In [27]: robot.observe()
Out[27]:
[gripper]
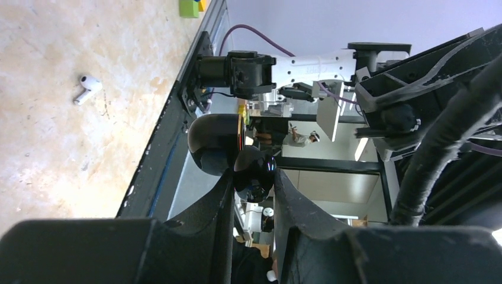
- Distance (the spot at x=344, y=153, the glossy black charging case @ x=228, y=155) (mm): 4943
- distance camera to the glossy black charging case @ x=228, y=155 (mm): 132
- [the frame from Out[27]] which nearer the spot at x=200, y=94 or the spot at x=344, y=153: spot at x=200, y=94
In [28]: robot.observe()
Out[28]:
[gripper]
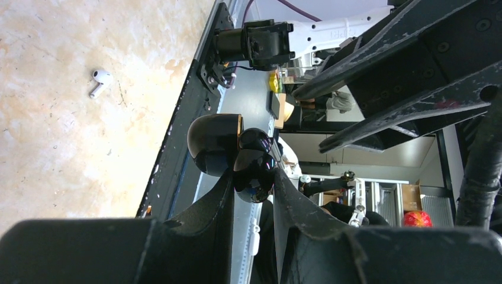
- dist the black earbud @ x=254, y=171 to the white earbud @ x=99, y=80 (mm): 222
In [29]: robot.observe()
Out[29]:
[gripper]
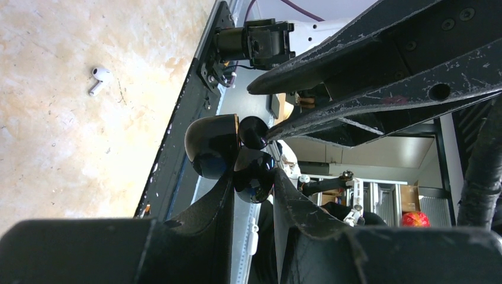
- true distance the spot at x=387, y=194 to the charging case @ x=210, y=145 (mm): 4300
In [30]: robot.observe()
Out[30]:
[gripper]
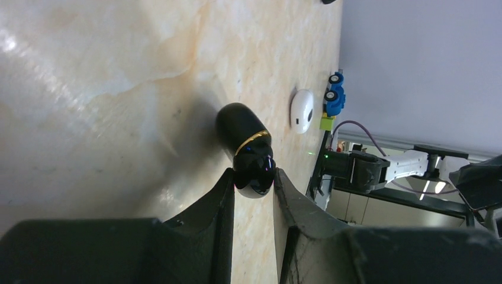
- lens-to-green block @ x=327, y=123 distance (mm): 575
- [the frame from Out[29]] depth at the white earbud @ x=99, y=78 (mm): 259
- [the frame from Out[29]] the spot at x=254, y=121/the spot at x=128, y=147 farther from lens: spot at x=128, y=147
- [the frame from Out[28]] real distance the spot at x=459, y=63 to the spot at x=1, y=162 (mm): 314
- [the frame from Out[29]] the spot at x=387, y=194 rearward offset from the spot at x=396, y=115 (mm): 3692
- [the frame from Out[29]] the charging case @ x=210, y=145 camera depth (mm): 132
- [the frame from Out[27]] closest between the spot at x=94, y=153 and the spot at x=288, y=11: spot at x=94, y=153
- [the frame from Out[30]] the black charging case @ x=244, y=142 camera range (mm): 125
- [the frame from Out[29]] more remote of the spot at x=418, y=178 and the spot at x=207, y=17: spot at x=418, y=178
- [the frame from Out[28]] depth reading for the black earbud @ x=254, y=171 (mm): 127
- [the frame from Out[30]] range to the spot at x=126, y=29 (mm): 91
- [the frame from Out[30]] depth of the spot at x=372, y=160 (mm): 573
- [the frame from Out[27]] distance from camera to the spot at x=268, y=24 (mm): 754
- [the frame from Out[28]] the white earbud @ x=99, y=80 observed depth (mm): 261
